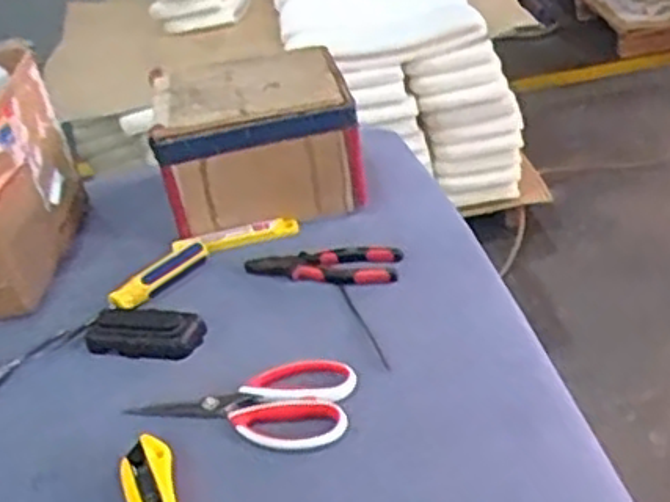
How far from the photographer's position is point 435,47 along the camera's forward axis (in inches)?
82.24

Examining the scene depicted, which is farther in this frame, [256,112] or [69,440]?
[256,112]

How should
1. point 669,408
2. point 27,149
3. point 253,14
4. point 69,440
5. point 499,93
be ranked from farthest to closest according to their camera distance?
1. point 253,14
2. point 499,93
3. point 669,408
4. point 27,149
5. point 69,440

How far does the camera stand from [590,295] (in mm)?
2123

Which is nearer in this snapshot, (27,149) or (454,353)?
(454,353)

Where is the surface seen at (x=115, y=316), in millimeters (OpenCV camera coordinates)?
(-211, 62, 897)

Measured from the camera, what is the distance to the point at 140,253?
1.068 m

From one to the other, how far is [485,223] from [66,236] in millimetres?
1344

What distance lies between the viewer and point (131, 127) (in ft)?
7.393

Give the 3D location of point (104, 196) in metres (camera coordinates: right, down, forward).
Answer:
(-0.271, -0.064, 1.100)

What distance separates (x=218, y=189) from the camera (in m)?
0.979

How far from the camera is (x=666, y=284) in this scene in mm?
2091

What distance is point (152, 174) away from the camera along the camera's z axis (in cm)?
115.2

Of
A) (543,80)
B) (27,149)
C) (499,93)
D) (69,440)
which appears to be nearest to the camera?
(69,440)

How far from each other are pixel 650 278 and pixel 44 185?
1.525m

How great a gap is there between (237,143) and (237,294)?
6.45 inches

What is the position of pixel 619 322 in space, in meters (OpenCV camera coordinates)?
(0.619, 0.156, 2.014)

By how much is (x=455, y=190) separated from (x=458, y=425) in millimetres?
1454

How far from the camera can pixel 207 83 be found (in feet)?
3.488

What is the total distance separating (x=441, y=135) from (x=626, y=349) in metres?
0.620

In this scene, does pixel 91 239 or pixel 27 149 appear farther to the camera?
pixel 91 239

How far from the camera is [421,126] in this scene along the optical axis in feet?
6.968

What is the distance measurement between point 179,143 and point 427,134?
4.017ft
